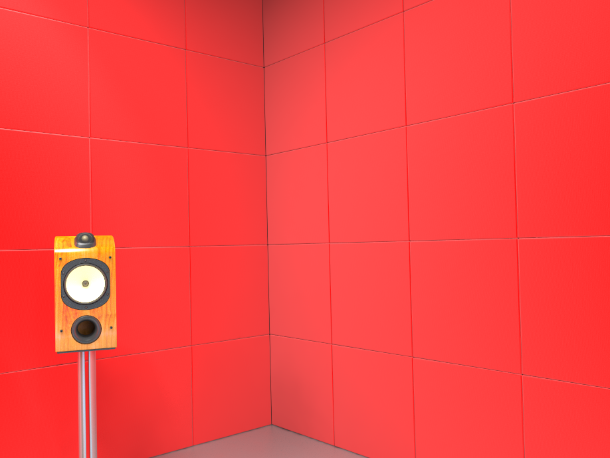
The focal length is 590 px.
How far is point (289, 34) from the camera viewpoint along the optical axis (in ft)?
10.4

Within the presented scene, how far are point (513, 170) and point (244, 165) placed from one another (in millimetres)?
1508

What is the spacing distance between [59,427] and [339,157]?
5.73 feet

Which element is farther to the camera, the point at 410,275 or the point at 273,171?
the point at 273,171

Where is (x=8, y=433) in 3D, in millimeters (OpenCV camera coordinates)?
(-1205, 833, 2382)

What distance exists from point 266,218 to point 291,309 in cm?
53

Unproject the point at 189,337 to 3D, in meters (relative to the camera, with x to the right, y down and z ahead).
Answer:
(-0.58, 0.54, 2.95)

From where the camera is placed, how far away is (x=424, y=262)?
249 cm

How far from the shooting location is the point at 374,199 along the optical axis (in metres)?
2.70

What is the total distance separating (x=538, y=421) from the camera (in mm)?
2111

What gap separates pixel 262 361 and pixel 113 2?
196 cm

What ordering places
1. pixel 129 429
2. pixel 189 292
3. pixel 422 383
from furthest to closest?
pixel 189 292
pixel 129 429
pixel 422 383

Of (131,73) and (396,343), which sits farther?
(131,73)

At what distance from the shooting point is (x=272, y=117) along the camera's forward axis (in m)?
3.27

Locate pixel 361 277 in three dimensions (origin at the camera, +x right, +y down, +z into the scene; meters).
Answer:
(0.27, 0.23, 2.76)

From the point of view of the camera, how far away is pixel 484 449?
7.46 feet

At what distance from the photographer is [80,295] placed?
6.79 ft

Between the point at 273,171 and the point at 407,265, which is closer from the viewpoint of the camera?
the point at 407,265

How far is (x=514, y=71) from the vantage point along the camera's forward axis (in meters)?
2.19

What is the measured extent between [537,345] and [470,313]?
288 millimetres

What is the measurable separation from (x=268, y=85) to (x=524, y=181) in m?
1.64

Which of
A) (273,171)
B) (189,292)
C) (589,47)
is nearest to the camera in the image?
(589,47)

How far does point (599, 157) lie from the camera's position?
1.96 meters
